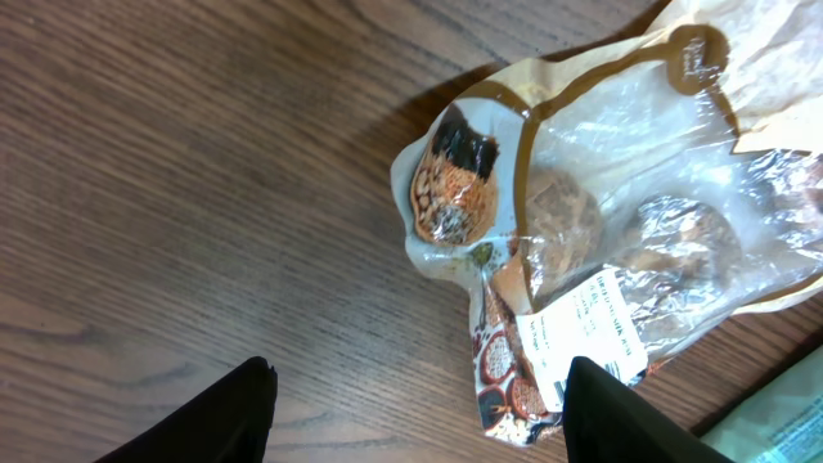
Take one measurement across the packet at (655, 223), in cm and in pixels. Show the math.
True size: about 11.2 cm
Endpoints: (583, 54), (702, 333)
Apparent size = sqrt((702 - 583)^2 + (333 - 54)^2) = 303 px
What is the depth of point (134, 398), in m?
0.174
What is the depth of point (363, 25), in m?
0.139
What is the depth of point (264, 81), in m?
0.142
